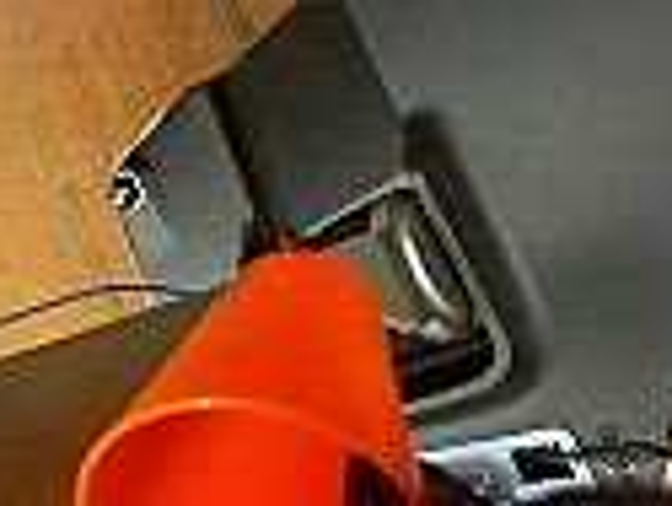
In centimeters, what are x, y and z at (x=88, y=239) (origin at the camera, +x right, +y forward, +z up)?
(-58.9, 113.4, 3.2)

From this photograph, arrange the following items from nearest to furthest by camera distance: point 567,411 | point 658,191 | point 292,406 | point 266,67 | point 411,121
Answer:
point 292,406, point 658,191, point 567,411, point 411,121, point 266,67

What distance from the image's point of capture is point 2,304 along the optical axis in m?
1.409

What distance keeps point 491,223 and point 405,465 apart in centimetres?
31.2

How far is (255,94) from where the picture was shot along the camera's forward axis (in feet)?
1.823

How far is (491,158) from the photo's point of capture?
1.259 ft

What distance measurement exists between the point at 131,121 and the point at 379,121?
710mm

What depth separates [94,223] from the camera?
3.648ft

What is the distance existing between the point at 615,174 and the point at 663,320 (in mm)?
104

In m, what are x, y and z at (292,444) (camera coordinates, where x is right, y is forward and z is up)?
(-0.012, 0.139, -0.055)

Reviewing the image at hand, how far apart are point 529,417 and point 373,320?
29.5cm

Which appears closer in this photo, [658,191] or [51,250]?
[658,191]

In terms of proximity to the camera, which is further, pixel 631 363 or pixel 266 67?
pixel 266 67

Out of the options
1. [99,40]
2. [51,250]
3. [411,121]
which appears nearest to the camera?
[411,121]

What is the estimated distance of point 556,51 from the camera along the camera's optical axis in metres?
0.360

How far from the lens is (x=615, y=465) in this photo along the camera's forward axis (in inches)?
14.16

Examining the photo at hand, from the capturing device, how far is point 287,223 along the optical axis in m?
0.531

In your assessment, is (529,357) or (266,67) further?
(266,67)

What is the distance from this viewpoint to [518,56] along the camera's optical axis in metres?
0.372

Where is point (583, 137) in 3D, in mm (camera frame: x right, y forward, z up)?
(177, 355, 83)

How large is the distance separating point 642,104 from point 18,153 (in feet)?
4.390

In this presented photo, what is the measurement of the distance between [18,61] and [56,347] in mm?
1256

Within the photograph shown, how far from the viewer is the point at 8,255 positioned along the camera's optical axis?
4.365 feet
